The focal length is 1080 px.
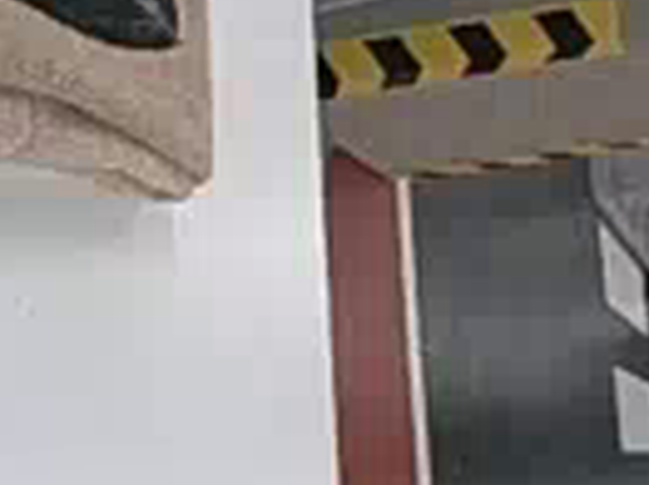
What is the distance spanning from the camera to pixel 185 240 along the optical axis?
0.502m

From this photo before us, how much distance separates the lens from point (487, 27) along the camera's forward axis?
2.302 metres

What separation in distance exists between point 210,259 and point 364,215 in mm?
2568

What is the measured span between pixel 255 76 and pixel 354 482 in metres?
2.376

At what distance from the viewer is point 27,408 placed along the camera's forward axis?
394 mm

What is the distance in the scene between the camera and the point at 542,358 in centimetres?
485.7

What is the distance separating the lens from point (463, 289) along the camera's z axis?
152.82 inches

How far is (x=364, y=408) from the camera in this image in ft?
9.673

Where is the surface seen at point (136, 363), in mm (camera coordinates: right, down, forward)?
(-71, 49, 455)

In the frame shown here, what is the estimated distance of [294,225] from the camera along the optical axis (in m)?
0.604

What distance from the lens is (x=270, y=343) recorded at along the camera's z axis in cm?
56.0

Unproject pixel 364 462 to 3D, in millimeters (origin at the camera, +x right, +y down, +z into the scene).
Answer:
(109, 587, 2908)

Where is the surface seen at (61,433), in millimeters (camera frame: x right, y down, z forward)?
(-89, 68, 410)

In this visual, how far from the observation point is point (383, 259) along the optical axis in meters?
3.195

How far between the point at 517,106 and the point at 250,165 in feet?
6.965

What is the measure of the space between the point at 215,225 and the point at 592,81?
2.056 meters
